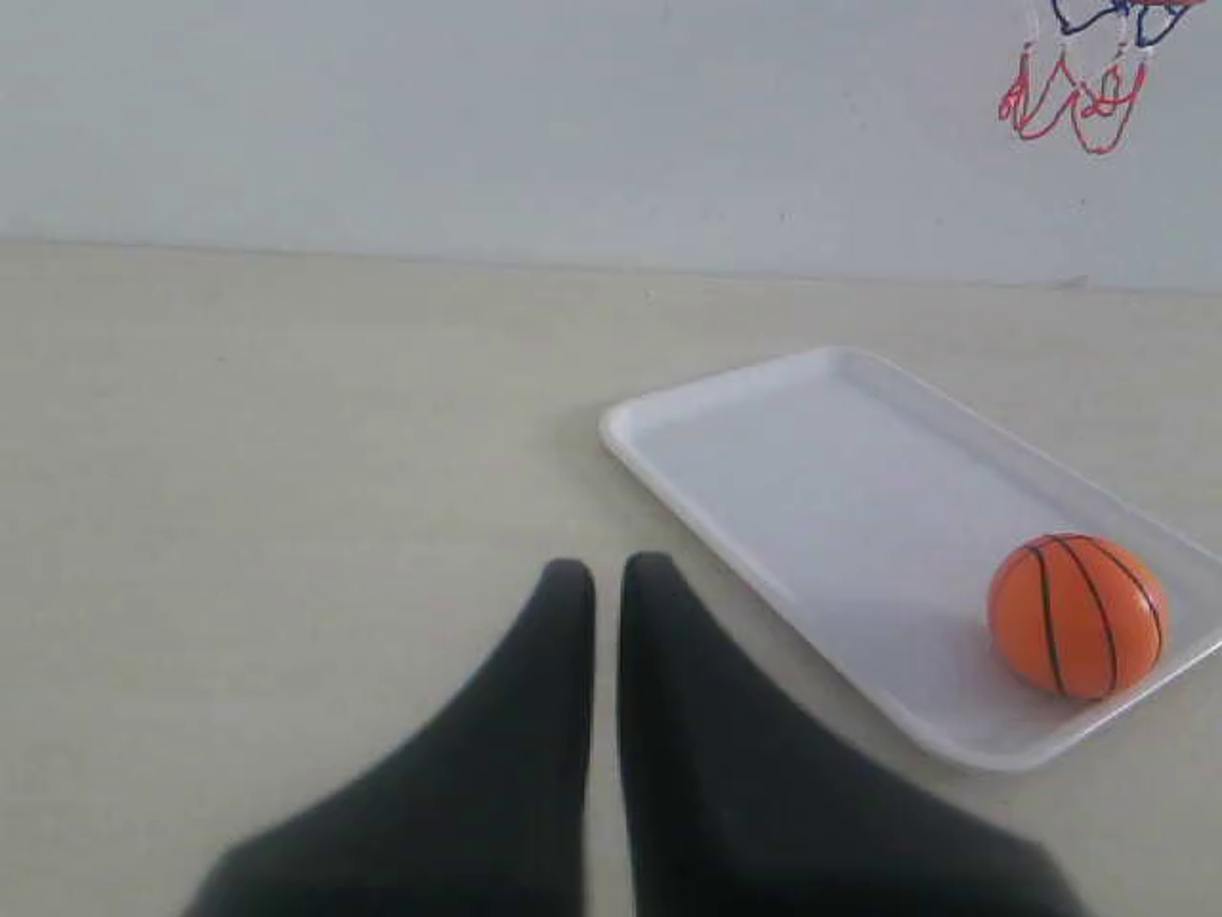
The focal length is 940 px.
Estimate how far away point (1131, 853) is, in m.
0.31
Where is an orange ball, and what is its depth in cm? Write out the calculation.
Pixel: (1077, 614)
Edges: (1057, 693), (1096, 537)
Size in pixels = √((1096 − 1057)² + (693 − 537)²) = 161 px
Physical size ≈ 5.9 cm
Depth = focal length × physical size / size in pixels = 940 × 5.9 / 161 = 34.4 cm
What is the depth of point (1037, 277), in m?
0.72
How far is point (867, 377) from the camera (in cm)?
57.3
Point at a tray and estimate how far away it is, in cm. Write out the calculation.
Pixel: (820, 488)
Edges: (640, 397), (1147, 696)
Size in pixels = √((1147 − 640)² + (696 − 397)²) = 589 px
Physical size ≈ 27.4 cm
Depth = focal length × physical size / size in pixels = 940 × 27.4 / 589 = 43.7 cm
